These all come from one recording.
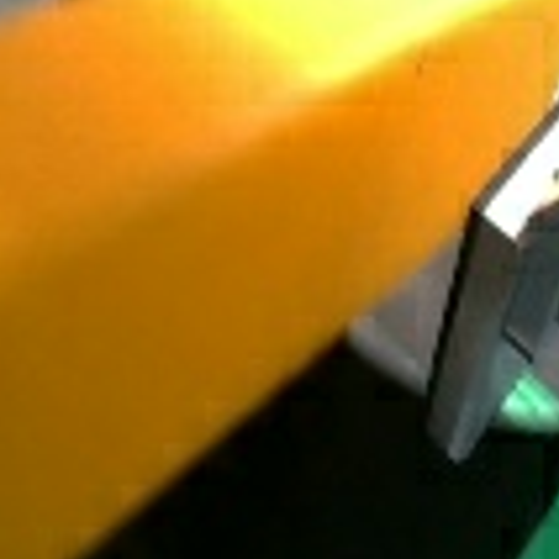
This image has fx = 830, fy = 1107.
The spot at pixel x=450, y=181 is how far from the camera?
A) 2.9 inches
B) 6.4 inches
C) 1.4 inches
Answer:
B
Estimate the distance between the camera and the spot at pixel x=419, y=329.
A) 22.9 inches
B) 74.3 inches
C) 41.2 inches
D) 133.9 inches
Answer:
A
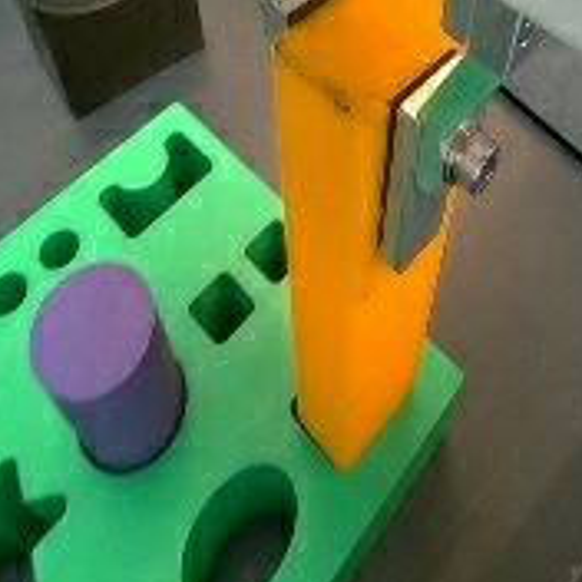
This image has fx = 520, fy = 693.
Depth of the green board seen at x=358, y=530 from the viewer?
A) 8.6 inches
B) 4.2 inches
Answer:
A
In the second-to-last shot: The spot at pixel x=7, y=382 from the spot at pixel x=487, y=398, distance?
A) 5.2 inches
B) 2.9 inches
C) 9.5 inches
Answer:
B
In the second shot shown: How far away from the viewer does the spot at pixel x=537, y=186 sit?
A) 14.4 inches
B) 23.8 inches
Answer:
A
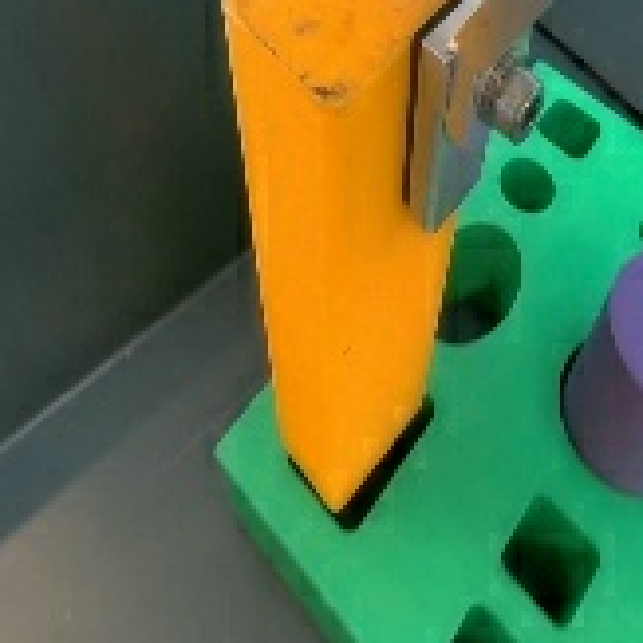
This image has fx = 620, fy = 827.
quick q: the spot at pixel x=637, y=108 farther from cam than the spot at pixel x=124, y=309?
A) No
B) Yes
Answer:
B
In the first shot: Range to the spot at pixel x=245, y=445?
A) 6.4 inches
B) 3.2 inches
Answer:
A
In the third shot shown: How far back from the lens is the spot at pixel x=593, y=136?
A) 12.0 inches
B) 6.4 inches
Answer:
A
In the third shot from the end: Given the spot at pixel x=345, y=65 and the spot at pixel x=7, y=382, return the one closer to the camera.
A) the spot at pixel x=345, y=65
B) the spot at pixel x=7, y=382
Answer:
B
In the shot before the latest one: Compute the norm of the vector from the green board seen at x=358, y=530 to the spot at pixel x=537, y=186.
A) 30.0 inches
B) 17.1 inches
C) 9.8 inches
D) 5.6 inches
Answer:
C
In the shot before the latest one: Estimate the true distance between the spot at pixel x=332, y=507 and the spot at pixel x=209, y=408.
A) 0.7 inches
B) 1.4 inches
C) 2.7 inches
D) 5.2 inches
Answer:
C
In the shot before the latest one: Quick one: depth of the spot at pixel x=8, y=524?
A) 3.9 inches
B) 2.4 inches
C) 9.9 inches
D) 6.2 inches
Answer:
C
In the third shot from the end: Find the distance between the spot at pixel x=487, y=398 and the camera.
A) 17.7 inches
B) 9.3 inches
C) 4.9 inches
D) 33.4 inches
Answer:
C
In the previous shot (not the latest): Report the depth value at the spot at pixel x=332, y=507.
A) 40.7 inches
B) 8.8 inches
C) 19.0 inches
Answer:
B
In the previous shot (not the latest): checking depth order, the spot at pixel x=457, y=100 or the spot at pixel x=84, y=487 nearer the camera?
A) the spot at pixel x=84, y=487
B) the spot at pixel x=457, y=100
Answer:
B
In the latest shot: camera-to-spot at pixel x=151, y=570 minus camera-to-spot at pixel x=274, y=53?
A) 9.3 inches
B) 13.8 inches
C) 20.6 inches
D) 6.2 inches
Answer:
D
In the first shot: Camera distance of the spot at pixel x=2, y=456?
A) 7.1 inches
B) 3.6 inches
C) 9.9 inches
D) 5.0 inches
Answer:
B
